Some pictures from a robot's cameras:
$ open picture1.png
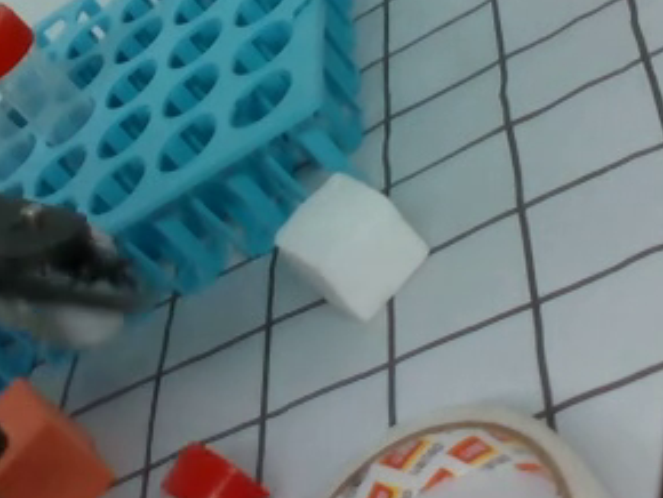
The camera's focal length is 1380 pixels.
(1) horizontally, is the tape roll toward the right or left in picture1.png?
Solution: Right
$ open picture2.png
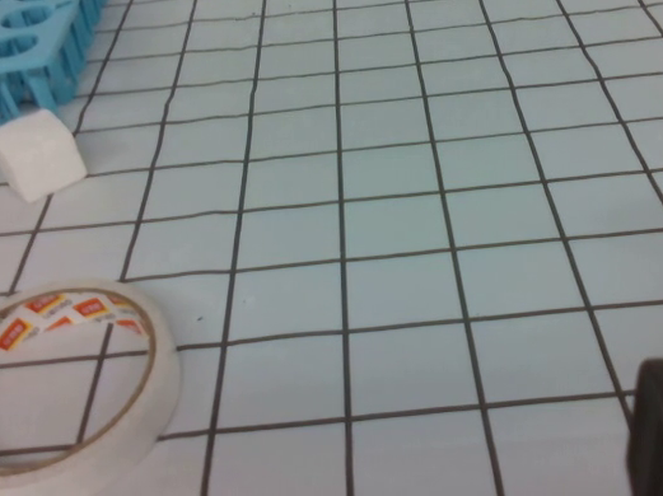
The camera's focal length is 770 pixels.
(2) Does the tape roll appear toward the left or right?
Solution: Left
